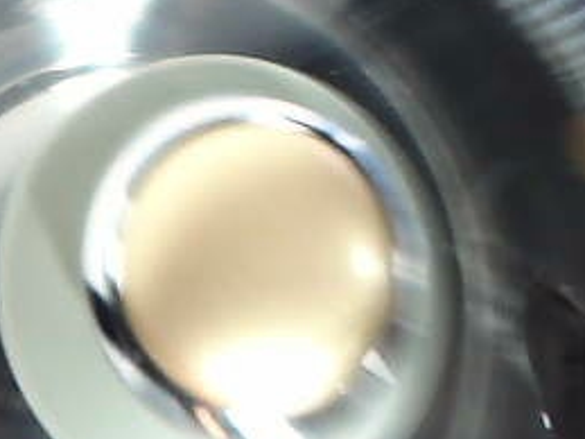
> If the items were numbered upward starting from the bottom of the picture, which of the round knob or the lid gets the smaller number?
the round knob
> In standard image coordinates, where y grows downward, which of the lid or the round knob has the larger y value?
the round knob
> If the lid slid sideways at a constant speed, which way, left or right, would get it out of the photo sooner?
left
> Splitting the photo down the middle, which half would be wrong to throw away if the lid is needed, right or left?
left
